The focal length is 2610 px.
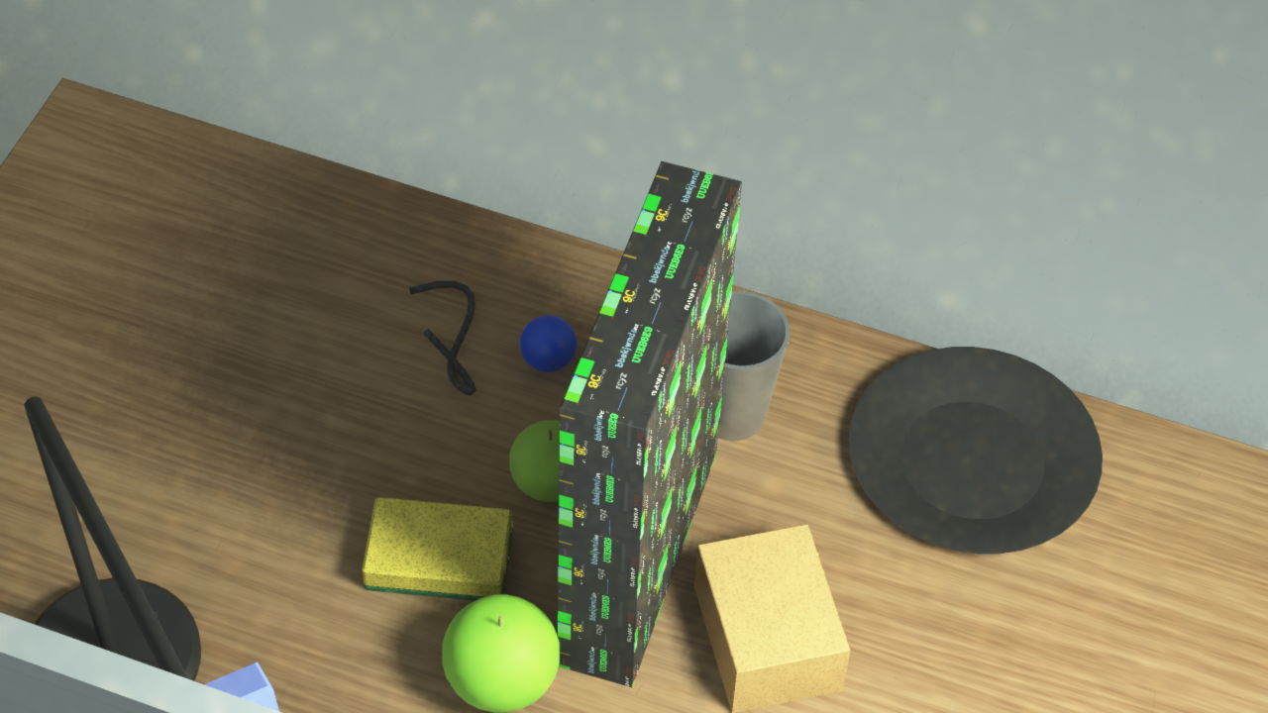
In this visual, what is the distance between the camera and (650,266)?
5.386 feet

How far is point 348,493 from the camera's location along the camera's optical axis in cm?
190.2

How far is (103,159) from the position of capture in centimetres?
208.9

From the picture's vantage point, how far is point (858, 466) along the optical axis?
190.6 centimetres

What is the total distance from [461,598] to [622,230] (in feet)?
3.456

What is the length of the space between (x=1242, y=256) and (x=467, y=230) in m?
1.125

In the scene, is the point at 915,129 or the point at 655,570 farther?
the point at 915,129

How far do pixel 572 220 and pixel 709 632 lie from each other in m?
1.087

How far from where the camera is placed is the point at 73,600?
5.970 ft

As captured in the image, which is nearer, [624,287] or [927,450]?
[624,287]

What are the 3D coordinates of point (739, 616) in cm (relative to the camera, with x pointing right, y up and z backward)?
(7.2, -17.7, -178.3)

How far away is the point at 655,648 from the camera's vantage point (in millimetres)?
1831

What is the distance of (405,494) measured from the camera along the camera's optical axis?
6.244 feet

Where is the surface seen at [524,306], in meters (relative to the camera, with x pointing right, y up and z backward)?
(-0.084, 0.039, -2.012)

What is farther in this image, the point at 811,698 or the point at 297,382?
the point at 297,382

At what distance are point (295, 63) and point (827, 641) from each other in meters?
1.420

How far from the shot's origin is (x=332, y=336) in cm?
198.9
